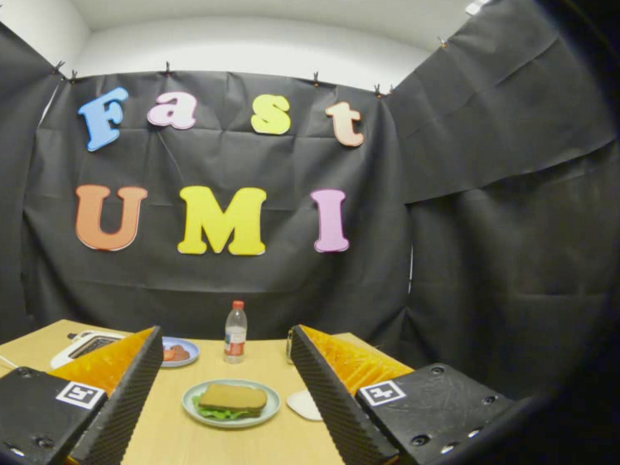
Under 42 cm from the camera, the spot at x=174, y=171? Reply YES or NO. NO
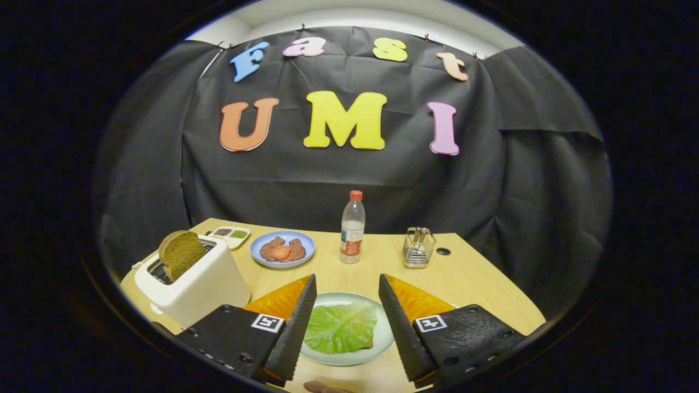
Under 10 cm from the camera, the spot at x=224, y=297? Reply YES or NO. NO
